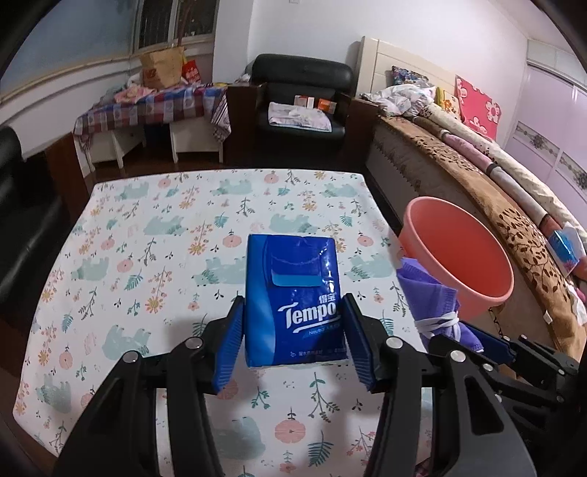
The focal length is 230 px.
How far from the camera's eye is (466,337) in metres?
0.116

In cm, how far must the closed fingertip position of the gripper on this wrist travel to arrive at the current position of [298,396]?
8.9

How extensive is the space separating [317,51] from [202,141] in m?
1.220

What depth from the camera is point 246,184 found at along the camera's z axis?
0.351 meters

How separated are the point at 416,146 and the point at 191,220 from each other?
3.171 feet

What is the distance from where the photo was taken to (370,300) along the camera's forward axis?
0.224 meters

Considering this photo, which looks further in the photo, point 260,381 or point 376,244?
point 376,244

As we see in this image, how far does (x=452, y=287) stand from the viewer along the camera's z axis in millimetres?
209

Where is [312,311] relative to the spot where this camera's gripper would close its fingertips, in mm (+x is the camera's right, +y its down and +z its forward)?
(9, 0, -21)

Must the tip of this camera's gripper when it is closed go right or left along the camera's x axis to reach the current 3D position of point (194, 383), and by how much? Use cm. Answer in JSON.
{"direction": "left", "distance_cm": 3.2}

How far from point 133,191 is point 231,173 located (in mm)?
176

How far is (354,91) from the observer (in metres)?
1.509

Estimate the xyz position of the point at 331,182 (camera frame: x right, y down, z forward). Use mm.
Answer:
(66, -103, 383)

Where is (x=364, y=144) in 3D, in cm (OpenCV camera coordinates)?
(44.3, -61.7, 128.2)

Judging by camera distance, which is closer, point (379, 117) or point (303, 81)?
point (379, 117)

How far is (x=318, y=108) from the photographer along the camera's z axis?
1.426 metres

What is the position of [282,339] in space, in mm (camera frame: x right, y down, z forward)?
(-6, 47, 101)

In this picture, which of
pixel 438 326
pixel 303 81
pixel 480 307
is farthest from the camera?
pixel 303 81

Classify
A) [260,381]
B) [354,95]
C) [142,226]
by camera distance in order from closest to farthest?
1. [260,381]
2. [142,226]
3. [354,95]

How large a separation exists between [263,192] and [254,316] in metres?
0.265

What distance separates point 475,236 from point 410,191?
65.7cm

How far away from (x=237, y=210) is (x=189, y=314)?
16.4cm

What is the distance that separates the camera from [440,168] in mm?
694

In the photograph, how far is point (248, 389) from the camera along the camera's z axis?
0.147 metres

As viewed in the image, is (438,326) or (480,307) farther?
(480,307)

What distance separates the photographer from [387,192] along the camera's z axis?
3.740 ft

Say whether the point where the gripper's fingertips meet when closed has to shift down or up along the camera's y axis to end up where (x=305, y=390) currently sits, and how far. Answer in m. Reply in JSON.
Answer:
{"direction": "down", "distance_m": 0.084}
